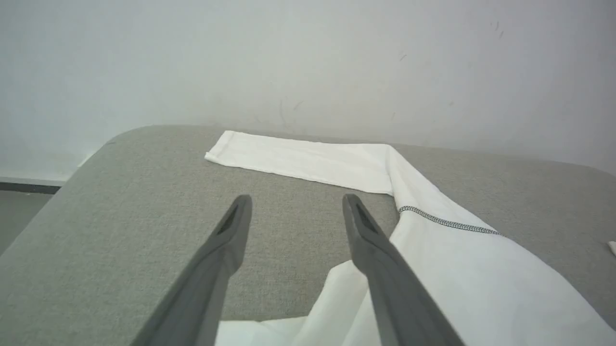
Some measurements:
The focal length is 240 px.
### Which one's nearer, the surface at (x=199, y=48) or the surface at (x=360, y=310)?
The surface at (x=360, y=310) is nearer the lens.

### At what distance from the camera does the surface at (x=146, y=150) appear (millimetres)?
Maybe 364 millimetres.

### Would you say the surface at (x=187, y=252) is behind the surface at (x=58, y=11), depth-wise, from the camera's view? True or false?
False.

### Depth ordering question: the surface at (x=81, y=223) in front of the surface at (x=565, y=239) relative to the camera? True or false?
True.

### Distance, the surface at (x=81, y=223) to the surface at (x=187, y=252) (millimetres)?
I get 139 millimetres.

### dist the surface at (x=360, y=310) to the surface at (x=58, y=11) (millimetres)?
It comes to 708 millimetres.

